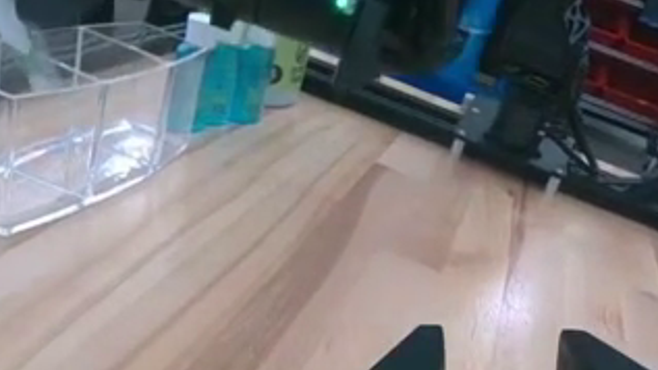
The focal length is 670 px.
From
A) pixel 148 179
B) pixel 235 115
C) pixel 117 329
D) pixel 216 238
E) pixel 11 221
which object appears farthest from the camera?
pixel 235 115

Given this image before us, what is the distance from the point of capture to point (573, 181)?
0.677m

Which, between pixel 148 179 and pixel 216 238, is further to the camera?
pixel 148 179

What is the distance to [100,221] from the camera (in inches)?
16.36

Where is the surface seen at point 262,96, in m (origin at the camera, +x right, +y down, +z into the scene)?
(-0.055, -0.077, 0.619)

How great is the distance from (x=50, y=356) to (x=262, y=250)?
0.151 m

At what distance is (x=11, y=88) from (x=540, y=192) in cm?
47.9

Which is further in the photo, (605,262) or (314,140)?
(314,140)

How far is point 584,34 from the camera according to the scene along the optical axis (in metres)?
0.607

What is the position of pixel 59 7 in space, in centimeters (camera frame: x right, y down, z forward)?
(-10.2, -6.8, 28.4)

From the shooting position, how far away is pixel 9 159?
38.6cm

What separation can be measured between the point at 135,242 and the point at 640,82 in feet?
11.936

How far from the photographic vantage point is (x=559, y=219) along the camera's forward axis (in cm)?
61.8

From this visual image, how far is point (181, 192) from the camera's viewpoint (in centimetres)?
47.3

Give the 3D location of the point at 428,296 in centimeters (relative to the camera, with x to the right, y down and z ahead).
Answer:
(6.6, 7.3, 43.1)

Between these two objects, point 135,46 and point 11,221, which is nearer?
point 11,221

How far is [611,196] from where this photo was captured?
2.207 feet

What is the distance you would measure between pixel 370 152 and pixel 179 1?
318 millimetres

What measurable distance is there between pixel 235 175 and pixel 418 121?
268 millimetres

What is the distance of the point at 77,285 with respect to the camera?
356 millimetres

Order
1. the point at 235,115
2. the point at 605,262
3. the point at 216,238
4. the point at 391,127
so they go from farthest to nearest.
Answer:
1. the point at 391,127
2. the point at 235,115
3. the point at 605,262
4. the point at 216,238

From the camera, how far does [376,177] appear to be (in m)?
0.586

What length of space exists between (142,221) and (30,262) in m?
0.077
